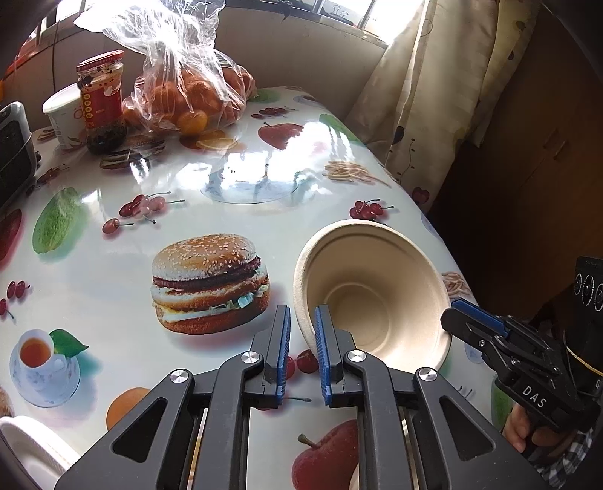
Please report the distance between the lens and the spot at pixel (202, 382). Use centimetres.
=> From the viewpoint of this photo, the spot at pixel (202, 382) is 6.7 centimetres away.
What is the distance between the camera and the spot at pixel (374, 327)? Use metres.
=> The depth of the spot at pixel (374, 327) is 0.182 metres.
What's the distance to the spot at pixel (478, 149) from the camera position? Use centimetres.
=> The camera is separated from the spot at pixel (478, 149) by 61.1 centimetres.
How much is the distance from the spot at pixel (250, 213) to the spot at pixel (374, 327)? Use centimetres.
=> The direct distance between the spot at pixel (250, 213) and the spot at pixel (374, 327) works out to 15.3 centimetres.
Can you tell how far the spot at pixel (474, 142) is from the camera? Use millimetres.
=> The camera sees the spot at pixel (474, 142) at a depth of 614 millimetres.
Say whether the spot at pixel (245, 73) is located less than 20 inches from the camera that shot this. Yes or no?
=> Yes
